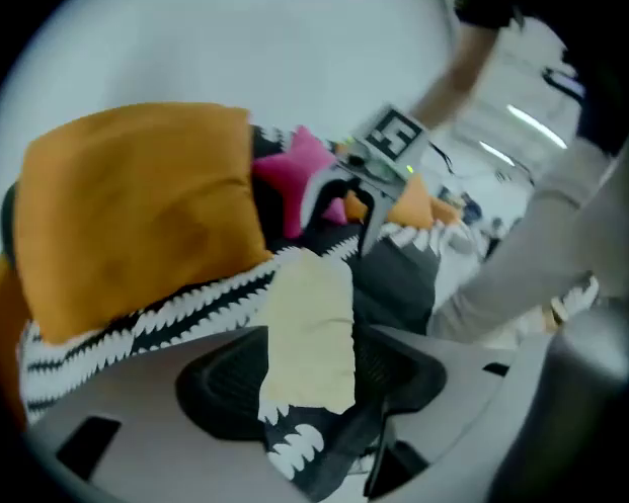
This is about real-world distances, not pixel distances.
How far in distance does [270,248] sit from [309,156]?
0.907 feet

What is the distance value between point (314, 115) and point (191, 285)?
70.7 cm

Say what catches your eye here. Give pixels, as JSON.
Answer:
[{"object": "shorts", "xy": [309, 335]}]

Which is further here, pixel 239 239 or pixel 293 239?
pixel 293 239

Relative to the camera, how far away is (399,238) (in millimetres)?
478

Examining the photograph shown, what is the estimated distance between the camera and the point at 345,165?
18.4 cm

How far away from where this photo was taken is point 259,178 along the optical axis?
0.38 m

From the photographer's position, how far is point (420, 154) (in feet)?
0.45

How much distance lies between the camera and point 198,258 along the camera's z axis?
0.19 meters

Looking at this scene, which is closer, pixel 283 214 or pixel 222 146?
pixel 222 146

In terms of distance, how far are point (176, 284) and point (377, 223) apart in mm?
295

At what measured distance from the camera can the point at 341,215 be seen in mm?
500

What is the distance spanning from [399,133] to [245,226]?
0.860 ft

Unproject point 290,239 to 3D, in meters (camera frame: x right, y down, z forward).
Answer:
(-0.066, -0.033, 0.408)

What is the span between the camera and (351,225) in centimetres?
49.8

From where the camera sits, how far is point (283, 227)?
428mm

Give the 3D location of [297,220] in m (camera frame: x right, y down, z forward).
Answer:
(-0.049, -0.090, 0.426)

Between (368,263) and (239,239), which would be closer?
(239,239)
